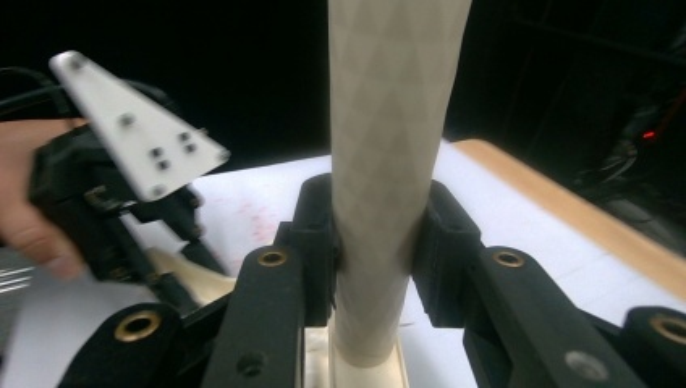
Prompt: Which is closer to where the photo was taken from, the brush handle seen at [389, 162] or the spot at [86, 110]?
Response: the brush handle seen at [389, 162]

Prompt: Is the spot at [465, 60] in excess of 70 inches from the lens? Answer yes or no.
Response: no

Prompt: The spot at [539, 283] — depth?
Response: approximately 2.5 inches

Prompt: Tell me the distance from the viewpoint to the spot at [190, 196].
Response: approximately 10.2 inches

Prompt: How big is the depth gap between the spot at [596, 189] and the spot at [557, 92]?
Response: approximately 11.8 inches

